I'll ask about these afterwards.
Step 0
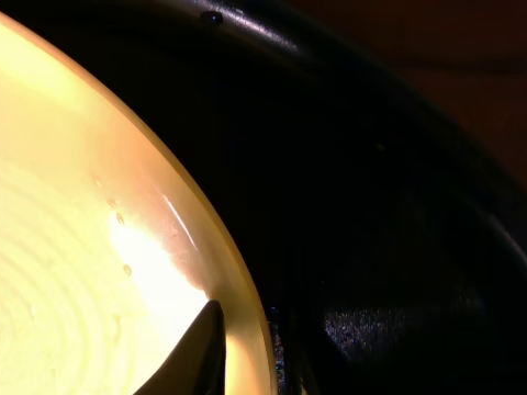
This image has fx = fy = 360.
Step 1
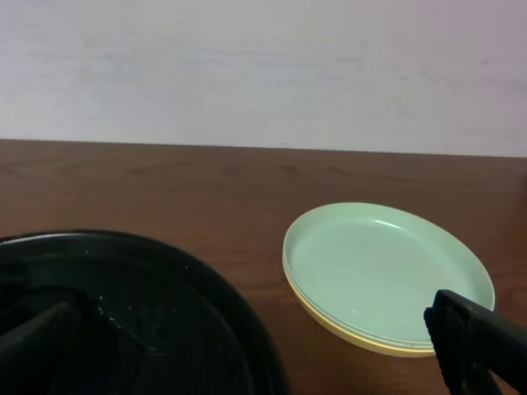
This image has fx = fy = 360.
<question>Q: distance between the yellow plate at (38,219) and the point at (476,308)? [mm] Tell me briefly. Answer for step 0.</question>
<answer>Looks like 120 millimeters.</answer>
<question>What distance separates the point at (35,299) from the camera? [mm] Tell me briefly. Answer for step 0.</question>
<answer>Around 104 millimeters.</answer>
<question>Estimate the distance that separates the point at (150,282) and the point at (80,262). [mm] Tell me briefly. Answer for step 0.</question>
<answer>Looks like 21 millimeters.</answer>
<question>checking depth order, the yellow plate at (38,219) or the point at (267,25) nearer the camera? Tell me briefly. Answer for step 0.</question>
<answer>It looks like the point at (267,25) is nearer.</answer>
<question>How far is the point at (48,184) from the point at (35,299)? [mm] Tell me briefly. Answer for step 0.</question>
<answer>Straight line: 39 millimeters.</answer>
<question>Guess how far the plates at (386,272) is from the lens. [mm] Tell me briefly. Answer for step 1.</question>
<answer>About 362 millimeters.</answer>
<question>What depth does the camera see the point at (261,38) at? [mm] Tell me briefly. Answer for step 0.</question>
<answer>73 millimeters.</answer>
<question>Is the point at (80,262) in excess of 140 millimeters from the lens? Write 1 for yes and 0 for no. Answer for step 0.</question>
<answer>0</answer>
